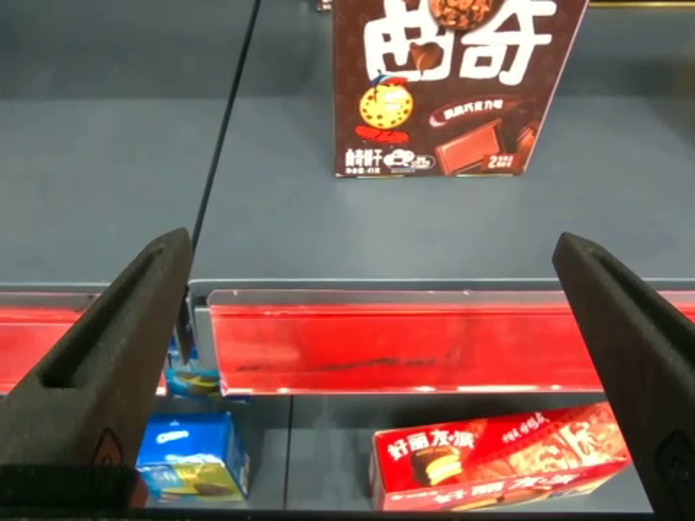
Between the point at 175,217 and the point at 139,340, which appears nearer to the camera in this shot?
the point at 139,340

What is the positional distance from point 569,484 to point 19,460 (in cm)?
52.0

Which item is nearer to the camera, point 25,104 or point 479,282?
point 479,282

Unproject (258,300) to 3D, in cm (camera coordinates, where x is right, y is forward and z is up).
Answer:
(-3.4, 18.1, -1.5)

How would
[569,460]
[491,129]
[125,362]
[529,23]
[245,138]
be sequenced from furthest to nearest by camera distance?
[569,460] > [245,138] > [491,129] > [529,23] > [125,362]

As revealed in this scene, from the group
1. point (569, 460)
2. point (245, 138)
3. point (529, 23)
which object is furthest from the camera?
point (569, 460)

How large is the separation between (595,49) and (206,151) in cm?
24.5

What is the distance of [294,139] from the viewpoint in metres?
0.237

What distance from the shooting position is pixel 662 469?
81mm

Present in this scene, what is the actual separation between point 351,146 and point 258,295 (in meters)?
0.077

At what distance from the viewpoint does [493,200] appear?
0.688 feet

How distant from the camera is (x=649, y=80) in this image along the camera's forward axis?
0.272 meters

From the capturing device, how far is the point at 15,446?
6.2 cm

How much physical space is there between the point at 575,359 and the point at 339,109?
0.458ft

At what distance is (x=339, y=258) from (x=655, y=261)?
12.6cm

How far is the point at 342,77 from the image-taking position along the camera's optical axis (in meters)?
0.182

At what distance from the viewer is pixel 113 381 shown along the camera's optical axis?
0.077 m

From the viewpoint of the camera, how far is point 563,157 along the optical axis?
0.229m

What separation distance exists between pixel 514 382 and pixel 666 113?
172 millimetres

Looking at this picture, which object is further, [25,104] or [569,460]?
[569,460]

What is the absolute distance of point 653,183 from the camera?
8.54 inches

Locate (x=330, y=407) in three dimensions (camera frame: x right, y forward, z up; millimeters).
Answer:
(-21, 586, -182)

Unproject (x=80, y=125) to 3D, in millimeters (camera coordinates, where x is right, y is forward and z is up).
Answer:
(-142, 248, 72)
